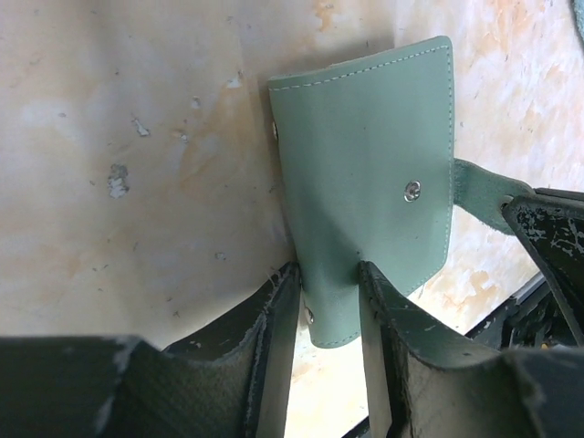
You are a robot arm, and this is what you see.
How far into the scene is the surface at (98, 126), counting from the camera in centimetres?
10.1

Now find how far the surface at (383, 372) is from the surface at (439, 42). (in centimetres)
11.2

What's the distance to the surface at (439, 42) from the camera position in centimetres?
13.3

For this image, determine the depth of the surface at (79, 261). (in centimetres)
10.7

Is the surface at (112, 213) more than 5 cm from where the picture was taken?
Yes

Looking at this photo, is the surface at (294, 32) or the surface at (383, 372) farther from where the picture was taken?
surface at (294, 32)

